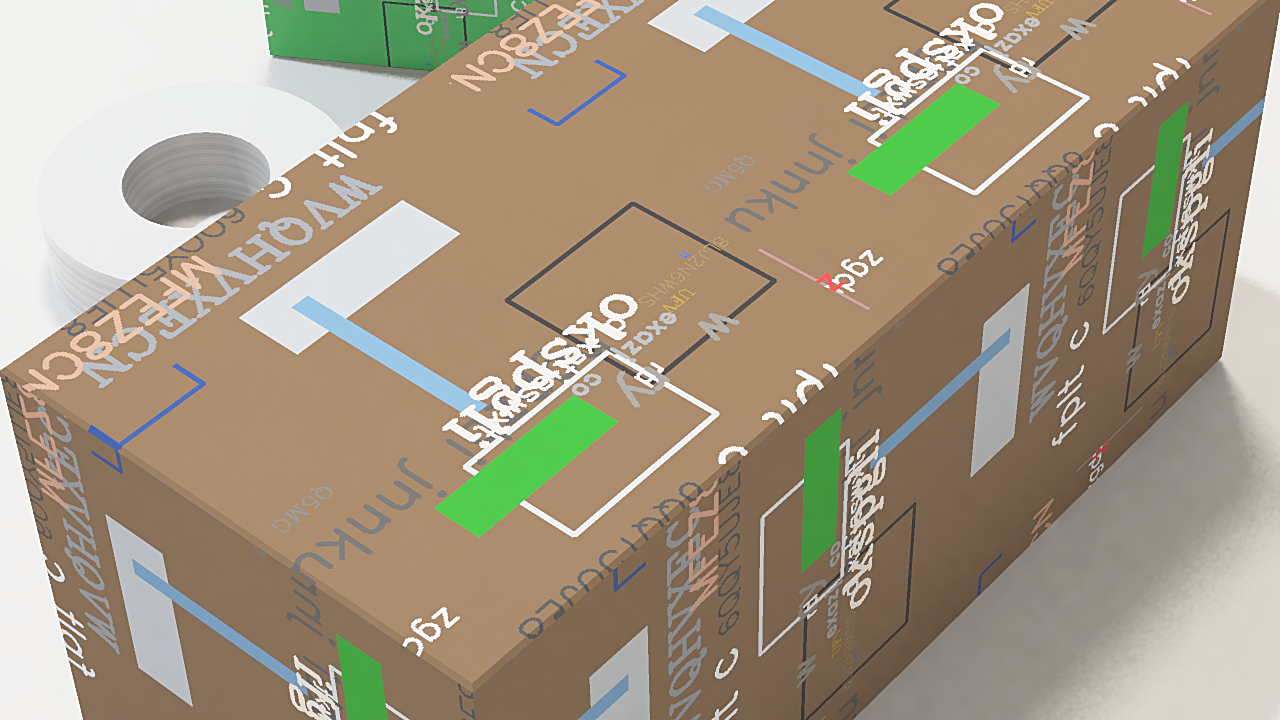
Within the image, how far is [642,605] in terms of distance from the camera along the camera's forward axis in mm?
439

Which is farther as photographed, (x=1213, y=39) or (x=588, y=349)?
(x=1213, y=39)

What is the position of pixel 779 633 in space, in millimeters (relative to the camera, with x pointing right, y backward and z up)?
(24, -484, -46)

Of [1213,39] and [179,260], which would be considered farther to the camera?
[1213,39]

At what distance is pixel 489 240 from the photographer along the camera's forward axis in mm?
480

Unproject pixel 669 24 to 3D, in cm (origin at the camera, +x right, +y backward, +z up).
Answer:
(0.5, -52.2, 6.1)

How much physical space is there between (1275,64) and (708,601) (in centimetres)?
27.3

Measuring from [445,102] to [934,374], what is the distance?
0.10 metres

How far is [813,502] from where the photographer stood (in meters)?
0.47

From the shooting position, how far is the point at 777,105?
1.655ft

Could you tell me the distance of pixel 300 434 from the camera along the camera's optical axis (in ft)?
1.47

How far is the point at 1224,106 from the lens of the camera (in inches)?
20.98

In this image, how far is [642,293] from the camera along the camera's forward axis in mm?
469

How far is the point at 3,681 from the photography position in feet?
1.77

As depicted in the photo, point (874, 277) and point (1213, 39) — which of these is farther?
point (1213, 39)

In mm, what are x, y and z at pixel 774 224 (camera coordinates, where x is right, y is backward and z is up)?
(23, -481, 23)

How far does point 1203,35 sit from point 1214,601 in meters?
0.11

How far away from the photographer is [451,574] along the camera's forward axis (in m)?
0.42

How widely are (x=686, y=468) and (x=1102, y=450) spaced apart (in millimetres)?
150

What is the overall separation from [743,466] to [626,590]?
0.093ft

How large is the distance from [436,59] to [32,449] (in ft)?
0.73
